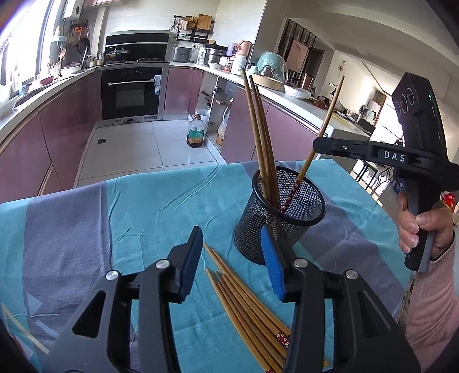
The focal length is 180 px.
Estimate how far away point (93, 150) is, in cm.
140.4
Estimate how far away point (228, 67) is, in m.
1.548
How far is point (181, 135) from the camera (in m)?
1.958
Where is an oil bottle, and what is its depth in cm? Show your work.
Location: (196, 132)
Edge pixels: (187, 129), (205, 131)
Span in the image = √((205 − 187)² + (131 − 129)²) = 18 px
Physical span ≈ 18.1 cm
Distance from the camera = focal length × physical span / span in the image = 180 × 18.1 / 18 = 181.0 cm
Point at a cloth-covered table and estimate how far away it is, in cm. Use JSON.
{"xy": [86, 229], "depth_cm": 17.5}
